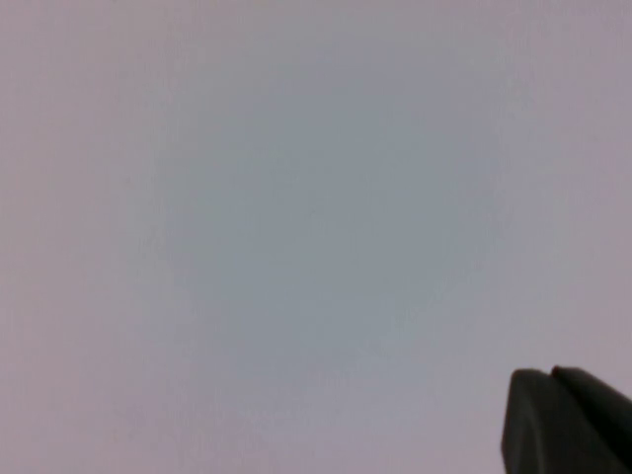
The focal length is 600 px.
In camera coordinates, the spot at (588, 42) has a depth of 0.369 m.
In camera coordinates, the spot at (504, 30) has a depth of 0.369 m.
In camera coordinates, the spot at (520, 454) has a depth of 0.108 m.
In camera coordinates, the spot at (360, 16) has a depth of 0.370 m.
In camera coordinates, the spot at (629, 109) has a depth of 0.374 m.
